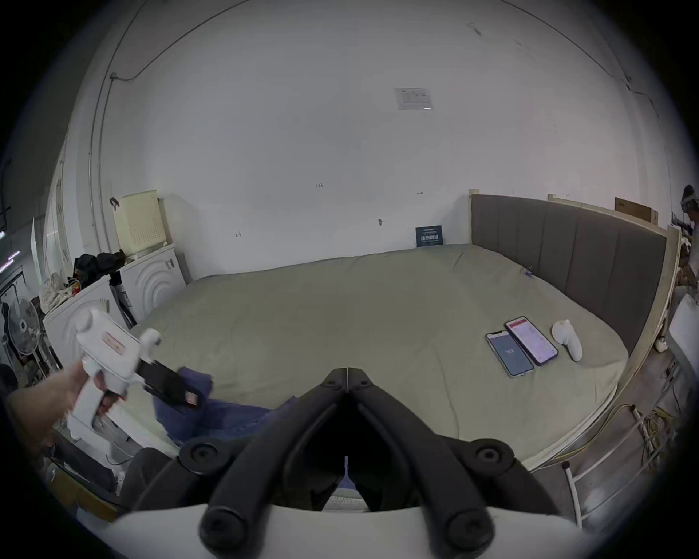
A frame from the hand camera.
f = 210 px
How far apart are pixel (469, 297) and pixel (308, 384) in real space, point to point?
0.542 m
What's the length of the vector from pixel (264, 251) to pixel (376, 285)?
0.903 m
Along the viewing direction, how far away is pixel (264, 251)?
1.342 m
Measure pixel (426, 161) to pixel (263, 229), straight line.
1.136 m
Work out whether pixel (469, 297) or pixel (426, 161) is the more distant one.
pixel (426, 161)
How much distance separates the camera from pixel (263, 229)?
1.286 m
